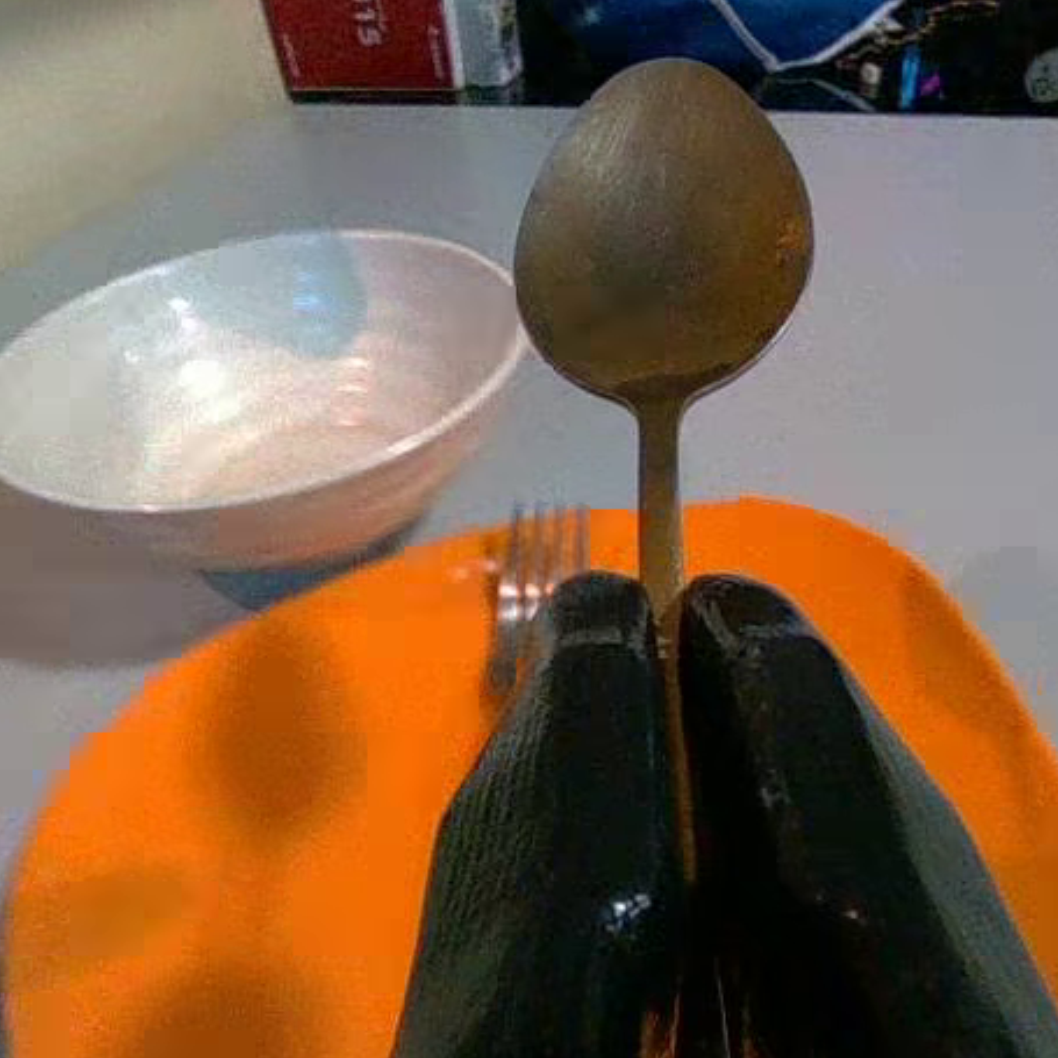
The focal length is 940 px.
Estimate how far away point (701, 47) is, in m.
0.694
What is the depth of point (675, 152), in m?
0.129
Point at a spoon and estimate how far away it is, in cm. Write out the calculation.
Pixel: (659, 247)
Endpoints: (517, 276), (743, 367)
Apparent span = sqrt((743 - 517)^2 + (367 - 276)^2) = 244 px
Real span: about 3.6 cm
Depth = focal length * real span / apparent span = 940 * 3.6 / 244 = 13.9 cm
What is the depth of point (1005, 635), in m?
0.237
